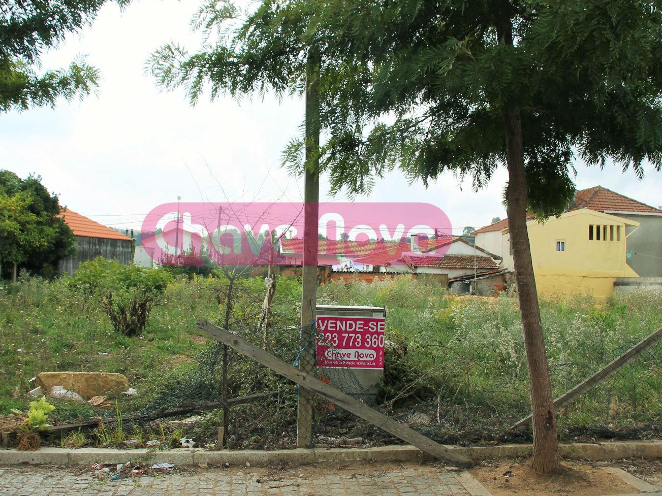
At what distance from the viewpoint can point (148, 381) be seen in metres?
7.95

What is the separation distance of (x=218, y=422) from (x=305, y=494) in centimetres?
162

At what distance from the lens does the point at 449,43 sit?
13.6ft

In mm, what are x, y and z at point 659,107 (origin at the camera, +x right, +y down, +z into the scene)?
(2277, -973, 4374)

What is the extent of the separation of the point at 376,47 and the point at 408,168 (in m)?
1.07

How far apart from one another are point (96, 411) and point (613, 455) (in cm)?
505

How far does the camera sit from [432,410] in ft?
20.3

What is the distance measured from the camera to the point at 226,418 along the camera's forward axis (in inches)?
214

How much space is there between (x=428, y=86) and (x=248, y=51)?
155cm

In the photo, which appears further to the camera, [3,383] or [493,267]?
[493,267]

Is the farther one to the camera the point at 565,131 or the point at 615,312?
the point at 615,312

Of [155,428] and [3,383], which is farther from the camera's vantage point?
[3,383]

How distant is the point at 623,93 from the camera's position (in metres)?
4.43

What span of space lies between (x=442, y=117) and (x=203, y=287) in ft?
42.4

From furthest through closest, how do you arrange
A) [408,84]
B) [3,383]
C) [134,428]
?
[3,383], [134,428], [408,84]

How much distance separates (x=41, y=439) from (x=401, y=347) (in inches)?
161

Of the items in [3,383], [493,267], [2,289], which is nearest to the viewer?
[3,383]

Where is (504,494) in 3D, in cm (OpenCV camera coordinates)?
(131, 186, 465)

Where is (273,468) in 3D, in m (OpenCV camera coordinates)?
(-0.49, 1.85, 5.11)

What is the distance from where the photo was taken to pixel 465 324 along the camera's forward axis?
11.1 m

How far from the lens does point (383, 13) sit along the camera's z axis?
173 inches

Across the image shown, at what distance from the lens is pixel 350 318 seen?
590cm

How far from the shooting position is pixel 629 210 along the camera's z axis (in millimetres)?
41136
